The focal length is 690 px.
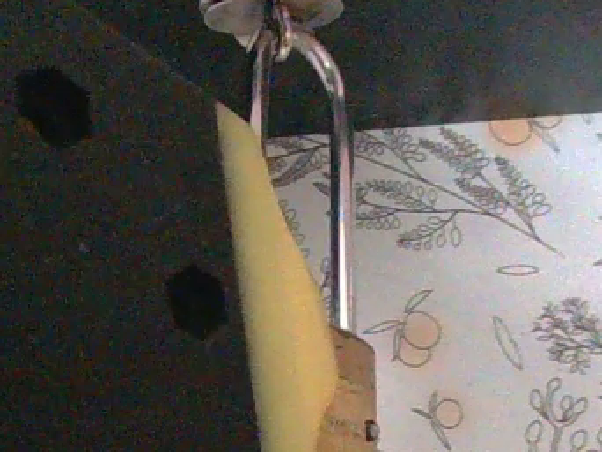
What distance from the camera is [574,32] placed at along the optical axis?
0.480 ft

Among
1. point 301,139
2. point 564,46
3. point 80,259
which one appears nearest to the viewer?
point 80,259

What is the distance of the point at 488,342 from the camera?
6.48 inches

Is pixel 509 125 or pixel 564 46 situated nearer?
pixel 564 46

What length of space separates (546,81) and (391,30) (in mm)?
52

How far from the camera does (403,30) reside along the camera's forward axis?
13.4 centimetres

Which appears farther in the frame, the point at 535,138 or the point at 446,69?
the point at 535,138

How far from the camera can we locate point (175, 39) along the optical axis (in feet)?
0.403

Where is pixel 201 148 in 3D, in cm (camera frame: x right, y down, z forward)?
(-0.8, -0.6, 5.7)

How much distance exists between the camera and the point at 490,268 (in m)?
0.170

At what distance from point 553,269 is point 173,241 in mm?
142

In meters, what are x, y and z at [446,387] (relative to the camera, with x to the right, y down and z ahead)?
(0.034, 0.038, 0.160)

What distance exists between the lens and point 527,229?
0.574 ft

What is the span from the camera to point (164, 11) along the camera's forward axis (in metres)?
0.114

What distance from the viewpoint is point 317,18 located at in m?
0.117

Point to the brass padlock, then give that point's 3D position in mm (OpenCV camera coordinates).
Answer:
(344,419), at (6, 25, 88)

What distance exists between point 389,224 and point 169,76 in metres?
0.119
